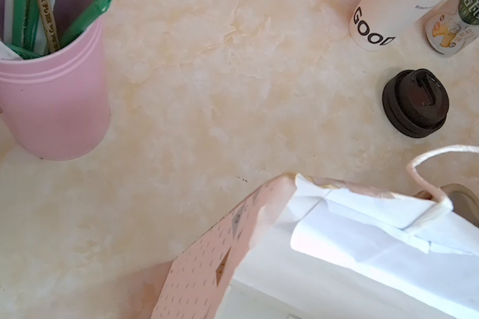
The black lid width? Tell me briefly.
3.3 inches or so.
